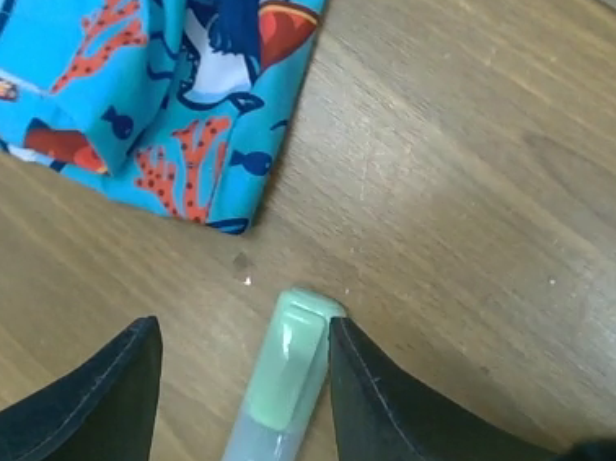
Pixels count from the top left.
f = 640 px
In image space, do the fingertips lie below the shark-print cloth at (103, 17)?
Yes.
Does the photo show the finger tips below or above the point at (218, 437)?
In the photo, the finger tips are above the point at (218, 437).
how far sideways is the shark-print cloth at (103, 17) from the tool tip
4.8 cm to the left, more or less.
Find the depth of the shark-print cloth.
Roughly 21.1 cm.
